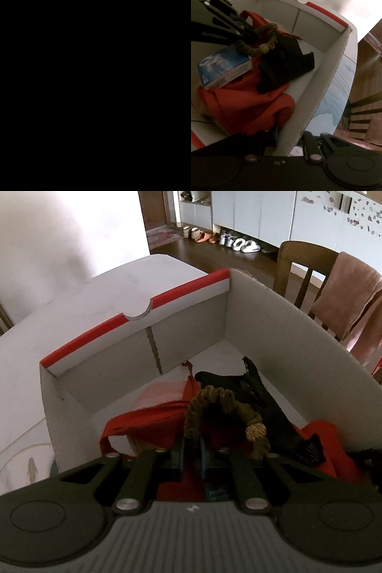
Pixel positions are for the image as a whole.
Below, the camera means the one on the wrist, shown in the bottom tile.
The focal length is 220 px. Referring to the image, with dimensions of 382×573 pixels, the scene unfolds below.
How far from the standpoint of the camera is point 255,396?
7.80 inches

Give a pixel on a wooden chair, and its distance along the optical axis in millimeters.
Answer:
[297, 258], 468 millimeters

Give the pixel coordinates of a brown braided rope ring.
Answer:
(223, 403)

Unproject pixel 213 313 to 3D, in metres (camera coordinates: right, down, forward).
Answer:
(0.026, -0.078, 0.242)

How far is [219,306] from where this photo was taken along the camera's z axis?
238mm

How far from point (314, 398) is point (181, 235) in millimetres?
2712

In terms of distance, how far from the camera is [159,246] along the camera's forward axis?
2131 mm

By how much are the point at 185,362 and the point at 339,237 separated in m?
1.678

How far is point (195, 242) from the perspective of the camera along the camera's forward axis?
2111mm

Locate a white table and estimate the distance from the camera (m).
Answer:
[47, 343], 0.323 m

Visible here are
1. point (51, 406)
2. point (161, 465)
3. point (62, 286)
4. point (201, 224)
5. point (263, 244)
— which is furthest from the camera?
point (201, 224)

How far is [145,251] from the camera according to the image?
3.625 ft

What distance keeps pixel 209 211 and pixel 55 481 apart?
2677 millimetres

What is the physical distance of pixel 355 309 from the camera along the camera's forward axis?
404 millimetres

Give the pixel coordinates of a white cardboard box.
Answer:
[297,308]

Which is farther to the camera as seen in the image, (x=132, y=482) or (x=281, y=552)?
(x=132, y=482)

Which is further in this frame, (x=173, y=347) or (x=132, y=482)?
(x=173, y=347)

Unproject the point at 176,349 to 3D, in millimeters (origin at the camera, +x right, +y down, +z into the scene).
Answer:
(-16, -37, 251)

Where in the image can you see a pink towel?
[362, 299]

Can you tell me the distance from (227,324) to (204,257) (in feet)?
6.563

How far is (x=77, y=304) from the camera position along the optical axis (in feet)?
1.220

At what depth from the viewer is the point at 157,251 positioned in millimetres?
2062
